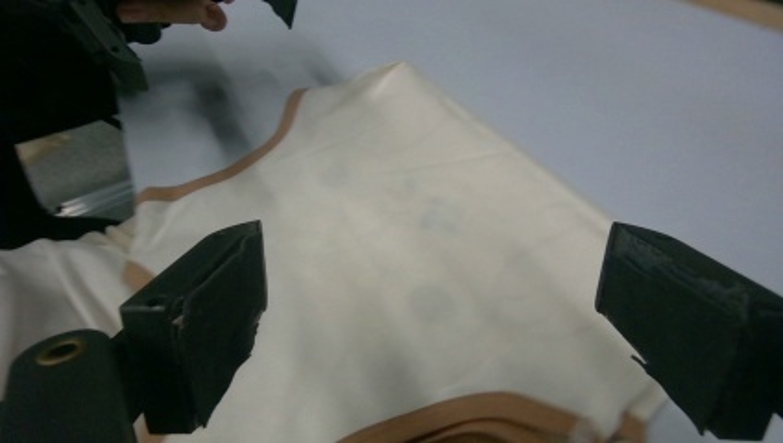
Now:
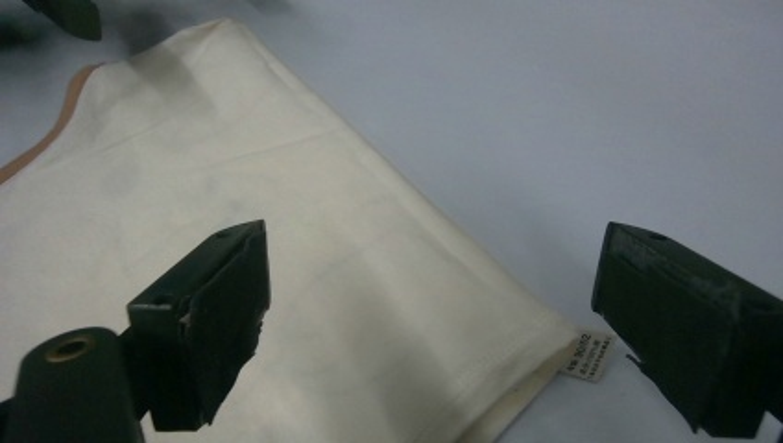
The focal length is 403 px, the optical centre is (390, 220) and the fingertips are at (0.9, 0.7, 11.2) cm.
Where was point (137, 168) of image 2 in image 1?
[348, 167]
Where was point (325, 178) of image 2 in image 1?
[507, 186]
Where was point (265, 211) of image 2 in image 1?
[462, 207]
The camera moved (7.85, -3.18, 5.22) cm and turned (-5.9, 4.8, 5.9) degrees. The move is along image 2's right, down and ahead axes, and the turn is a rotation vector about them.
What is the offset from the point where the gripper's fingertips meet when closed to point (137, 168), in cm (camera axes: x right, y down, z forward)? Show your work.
Match in image 1: (348, 167)
Lens distortion: small
Corrected for the turn = (348, 167) rotated by (5.9, -4.8, -5.9) degrees = (305, 130)
Shift in x = 305 - 137 = 168 px
Pixels from centre = 305 - 390 = -85 px
Depth = (focal length * move right - pixels from centre * move ahead) / shift = (403 * 7.85 - (-85) * 5.22) / 168 = (3163.55 - (-443.7)) / 168 = 3607.25 / 168 = 21.5 cm
Right of the camera ~ -13.7 cm
Down from the camera ~ -2.8 cm
From the fingertips = (right, down, depth) - fingertips = (-13.7, -2.8, 21.5) - (0.9, 0.7, 11.2) = (-14.6, -3.5, 10.3) cm
Is that point where the fingertips would close? no
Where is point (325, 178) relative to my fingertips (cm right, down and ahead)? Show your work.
Match in image 1: (507, 186)
Lens distortion: small
Corrected for the turn = (507, 186) rotated by (5.9, -4.8, -5.9) degrees = (467, 135)
Shift in x = 467 - 325 = 142 px
Pixels from centre = 467 - 390 = 77 px
Depth = (focal length * move right - pixels from centre * move ahead) / shift = (403 * 7.85 - 77 * 5.22) / 142 = (3163.55 - 401.94) / 142 = 2761.61 / 142 = 19.4 cm
Right of the camera = (x - centre x) * depth / focal length = (325 - 390) * 19.4 / 403 = -3.1 cm
Down from the camera = (y - centre y) * depth / focal length = (178 - 220) * 19.4 / 403 = -2.0 cm
From the fingertips = (right, down, depth) - fingertips = (-3.1, -2.0, 19.4) - (0.9, 0.7, 11.2) = (-4.0, -2.7, 8.2) cm
Is that point where the fingertips would close? no
